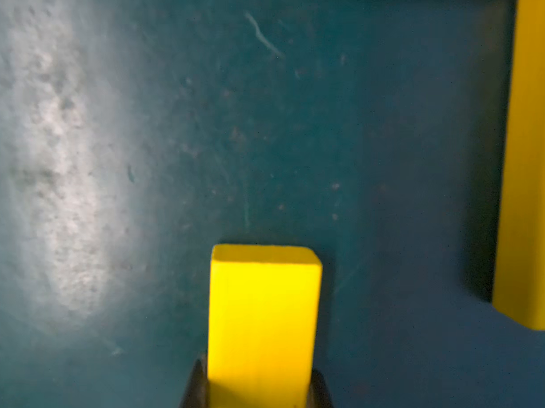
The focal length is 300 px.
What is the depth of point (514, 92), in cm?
8.7
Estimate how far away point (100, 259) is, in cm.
9.1
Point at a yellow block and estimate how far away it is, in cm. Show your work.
Pixel: (265, 280)
Edge pixels: (207, 371), (310, 375)
Apparent size = sqrt((310 - 207)^2 + (375 - 371)^2) = 103 px
Actual size ≈ 2.8 cm
Depth = focal length * actual size / apparent size = 300 * 2.8 / 103 = 8.2 cm
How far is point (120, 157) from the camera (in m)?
0.087
